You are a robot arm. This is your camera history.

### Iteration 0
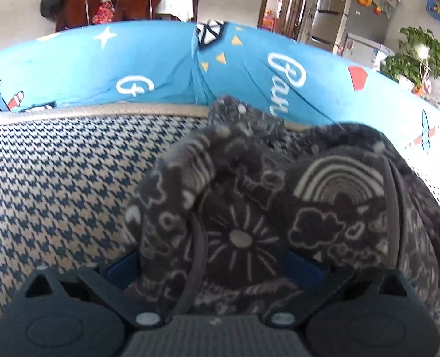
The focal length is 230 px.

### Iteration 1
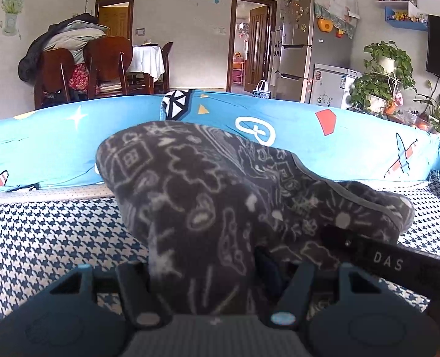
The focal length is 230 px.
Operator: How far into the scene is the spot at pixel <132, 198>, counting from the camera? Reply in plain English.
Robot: Relative to the camera, the spot at pixel <132, 198> sits at a depth of 11.4 cm.
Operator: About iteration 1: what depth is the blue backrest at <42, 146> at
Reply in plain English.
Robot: In camera coordinates, the blue backrest at <42, 146> has a depth of 37.5 cm.
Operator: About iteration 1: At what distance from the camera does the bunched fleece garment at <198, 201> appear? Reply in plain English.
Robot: The distance between the lens and the bunched fleece garment at <198, 201> is 10.9 cm.
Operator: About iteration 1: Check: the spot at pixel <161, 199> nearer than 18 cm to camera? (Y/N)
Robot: Y
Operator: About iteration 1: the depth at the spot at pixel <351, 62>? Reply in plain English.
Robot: The spot at pixel <351, 62> lies at roughly 192.8 cm from the camera.
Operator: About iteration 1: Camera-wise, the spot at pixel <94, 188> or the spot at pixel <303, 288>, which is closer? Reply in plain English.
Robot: Weighing the spot at pixel <94, 188> against the spot at pixel <303, 288> for camera distance, the nearer is the spot at pixel <303, 288>.
